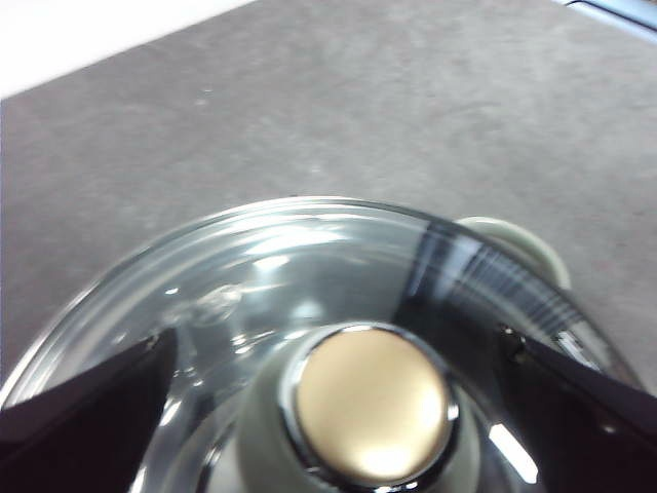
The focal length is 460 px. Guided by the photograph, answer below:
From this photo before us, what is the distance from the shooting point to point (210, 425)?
0.672 ft

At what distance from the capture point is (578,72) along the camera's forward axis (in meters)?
0.598

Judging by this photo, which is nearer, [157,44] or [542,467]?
[542,467]

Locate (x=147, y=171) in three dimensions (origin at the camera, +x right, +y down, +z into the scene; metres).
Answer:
(-0.172, -0.069, 0.426)

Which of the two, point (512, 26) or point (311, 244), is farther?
point (512, 26)

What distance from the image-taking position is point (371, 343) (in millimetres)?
131

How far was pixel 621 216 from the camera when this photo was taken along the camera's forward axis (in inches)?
17.47

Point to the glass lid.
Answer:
(257, 267)

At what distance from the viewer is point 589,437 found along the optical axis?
9.2 cm

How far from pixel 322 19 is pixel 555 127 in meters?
0.337

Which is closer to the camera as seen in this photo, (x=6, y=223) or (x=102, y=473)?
(x=102, y=473)

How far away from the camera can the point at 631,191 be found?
46.6 cm

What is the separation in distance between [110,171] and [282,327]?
0.940 feet

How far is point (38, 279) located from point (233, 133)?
0.219 meters

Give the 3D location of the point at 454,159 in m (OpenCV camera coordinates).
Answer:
(0.120, -0.089, 0.475)

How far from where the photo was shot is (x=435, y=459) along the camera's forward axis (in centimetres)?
11.4

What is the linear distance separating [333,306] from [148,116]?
0.348m

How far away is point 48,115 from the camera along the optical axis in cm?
46.5
